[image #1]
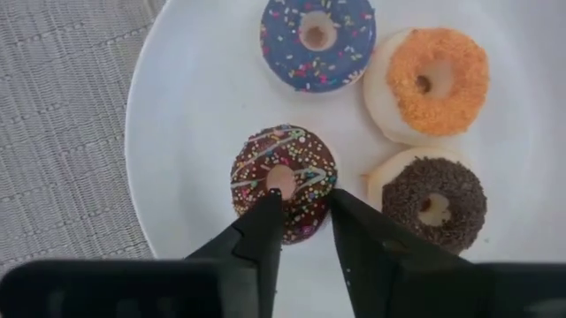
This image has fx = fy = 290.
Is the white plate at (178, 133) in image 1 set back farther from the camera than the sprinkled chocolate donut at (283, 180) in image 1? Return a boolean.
True
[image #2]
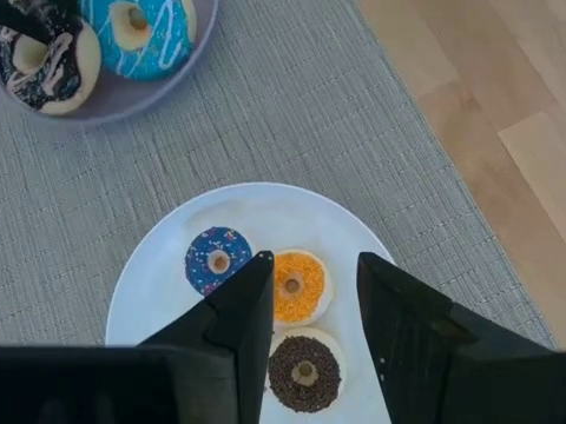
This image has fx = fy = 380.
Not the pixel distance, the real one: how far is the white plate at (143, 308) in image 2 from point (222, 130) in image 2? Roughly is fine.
14 cm
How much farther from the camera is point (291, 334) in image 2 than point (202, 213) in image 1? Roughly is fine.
9 cm
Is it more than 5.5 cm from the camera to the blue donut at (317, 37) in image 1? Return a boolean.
True
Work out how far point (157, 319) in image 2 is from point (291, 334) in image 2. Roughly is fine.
10 cm
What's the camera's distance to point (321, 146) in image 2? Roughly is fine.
28 cm
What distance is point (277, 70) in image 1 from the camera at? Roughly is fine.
11 cm
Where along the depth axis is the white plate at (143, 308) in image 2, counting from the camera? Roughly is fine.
26 cm
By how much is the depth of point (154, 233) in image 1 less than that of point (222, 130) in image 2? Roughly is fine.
17 cm
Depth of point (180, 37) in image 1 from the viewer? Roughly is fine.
12 cm
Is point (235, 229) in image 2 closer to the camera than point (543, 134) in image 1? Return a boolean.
False
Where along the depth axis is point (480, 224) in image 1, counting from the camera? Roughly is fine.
11 cm
